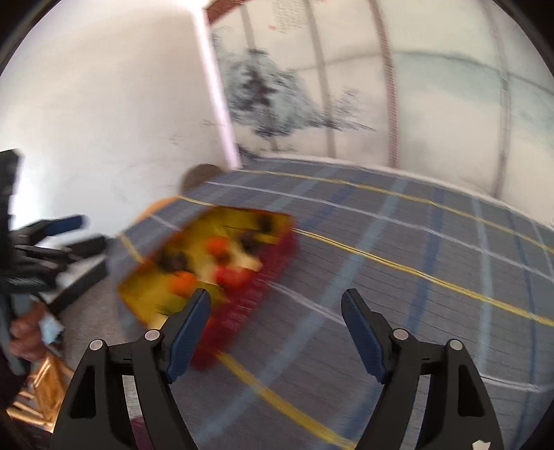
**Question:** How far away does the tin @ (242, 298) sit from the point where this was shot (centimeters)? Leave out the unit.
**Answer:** 21.8

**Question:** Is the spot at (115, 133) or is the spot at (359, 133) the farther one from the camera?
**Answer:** spot at (115, 133)

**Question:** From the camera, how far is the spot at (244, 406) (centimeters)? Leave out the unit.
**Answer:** 15.1

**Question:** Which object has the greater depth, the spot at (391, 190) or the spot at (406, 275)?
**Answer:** spot at (391, 190)

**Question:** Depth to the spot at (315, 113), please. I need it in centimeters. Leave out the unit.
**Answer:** 114.3

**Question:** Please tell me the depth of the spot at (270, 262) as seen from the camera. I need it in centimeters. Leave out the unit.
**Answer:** 25.8

